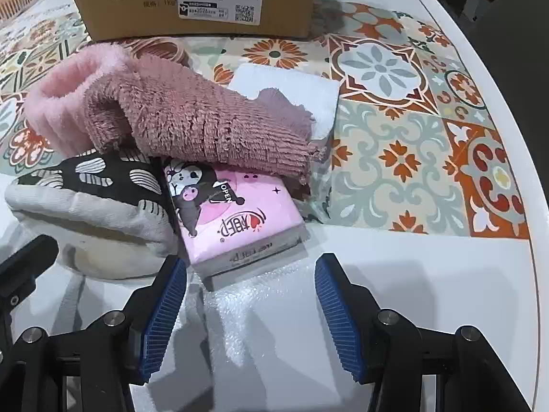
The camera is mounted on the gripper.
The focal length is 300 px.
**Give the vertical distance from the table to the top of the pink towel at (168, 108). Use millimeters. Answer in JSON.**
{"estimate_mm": 65}

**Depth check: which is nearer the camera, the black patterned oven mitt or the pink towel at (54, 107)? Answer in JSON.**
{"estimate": "black patterned oven mitt"}

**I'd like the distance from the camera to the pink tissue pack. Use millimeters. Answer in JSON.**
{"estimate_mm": 123}

